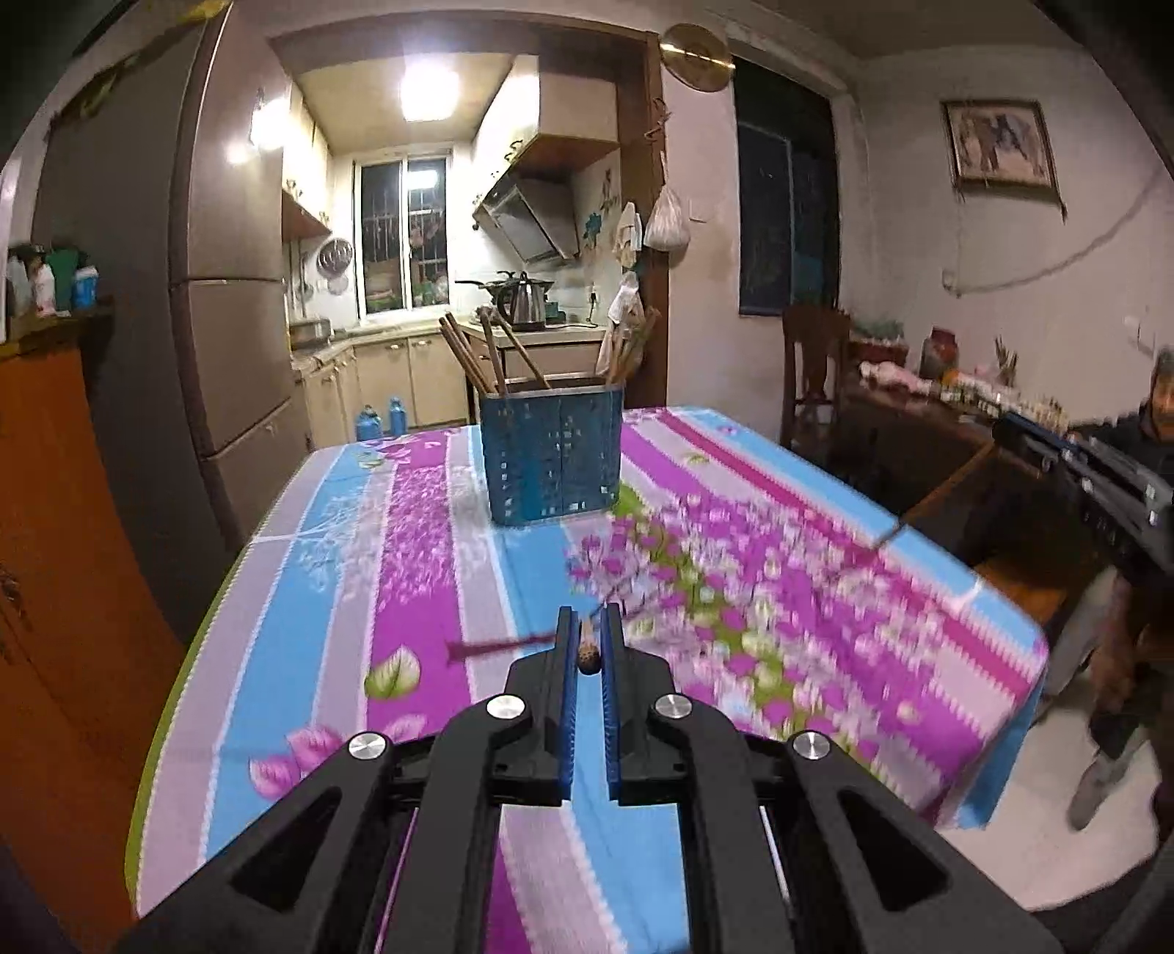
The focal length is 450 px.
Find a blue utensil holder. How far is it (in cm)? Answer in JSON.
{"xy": [552, 445], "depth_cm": 44.9}
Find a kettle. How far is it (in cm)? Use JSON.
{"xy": [519, 299], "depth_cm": 180.6}
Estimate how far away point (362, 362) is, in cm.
277.9
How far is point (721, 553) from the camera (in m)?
0.426
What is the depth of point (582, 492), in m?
0.485
